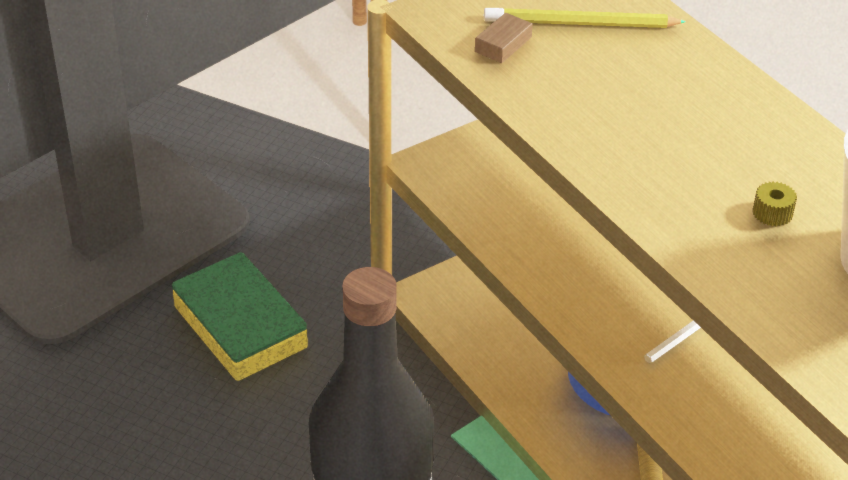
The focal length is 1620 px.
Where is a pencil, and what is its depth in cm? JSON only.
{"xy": [585, 17], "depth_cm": 109.6}
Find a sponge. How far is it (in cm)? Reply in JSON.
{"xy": [240, 315], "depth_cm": 126.5}
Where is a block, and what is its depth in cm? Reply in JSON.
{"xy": [503, 37], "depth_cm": 107.0}
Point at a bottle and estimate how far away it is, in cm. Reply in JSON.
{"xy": [371, 396], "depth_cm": 93.5}
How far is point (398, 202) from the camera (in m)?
1.41
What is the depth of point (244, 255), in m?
1.31
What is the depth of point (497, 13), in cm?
109.7
